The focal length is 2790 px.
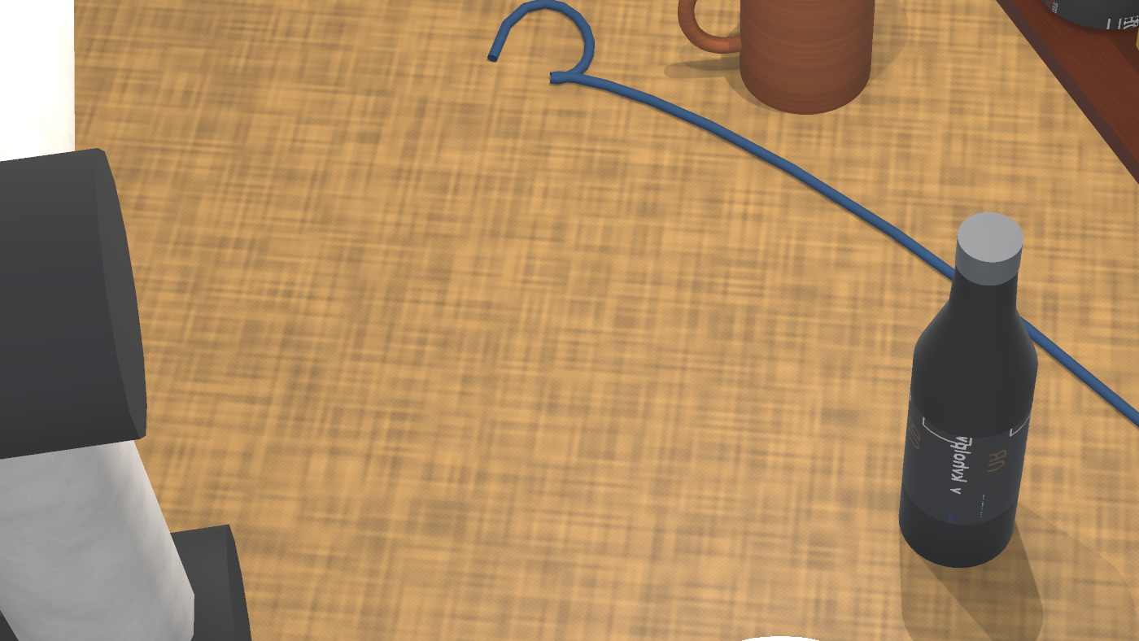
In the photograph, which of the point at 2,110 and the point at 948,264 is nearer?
the point at 2,110

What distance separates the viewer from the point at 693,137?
1631mm

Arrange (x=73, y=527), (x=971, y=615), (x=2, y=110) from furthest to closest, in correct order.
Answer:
(x=971, y=615)
(x=73, y=527)
(x=2, y=110)

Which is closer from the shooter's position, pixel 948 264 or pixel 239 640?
pixel 239 640

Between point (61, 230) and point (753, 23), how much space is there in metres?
0.759

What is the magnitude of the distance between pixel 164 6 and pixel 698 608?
545 mm

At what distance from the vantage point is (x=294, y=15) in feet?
5.597

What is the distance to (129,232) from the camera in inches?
63.14

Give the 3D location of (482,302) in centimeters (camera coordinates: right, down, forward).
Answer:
(-4.9, -1.0, 156.1)

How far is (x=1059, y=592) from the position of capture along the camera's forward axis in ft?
4.685

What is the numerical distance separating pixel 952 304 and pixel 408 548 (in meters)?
0.330

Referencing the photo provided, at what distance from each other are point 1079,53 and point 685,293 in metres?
0.286

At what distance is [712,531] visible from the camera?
57.48 inches

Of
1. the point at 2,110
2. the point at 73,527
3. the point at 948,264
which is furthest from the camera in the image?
the point at 948,264

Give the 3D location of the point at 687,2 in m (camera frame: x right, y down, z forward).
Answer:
(0.068, -0.184, 1.607)

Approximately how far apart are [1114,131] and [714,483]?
12.97 inches

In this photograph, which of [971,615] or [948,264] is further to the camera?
[948,264]

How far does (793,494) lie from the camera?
1.472 metres

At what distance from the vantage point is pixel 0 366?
90.6cm

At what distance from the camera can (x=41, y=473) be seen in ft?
3.257

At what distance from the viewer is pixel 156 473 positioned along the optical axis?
4.913ft

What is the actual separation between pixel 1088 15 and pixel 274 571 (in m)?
0.582

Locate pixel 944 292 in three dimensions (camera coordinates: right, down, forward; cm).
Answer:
(20.9, -1.6, 155.2)
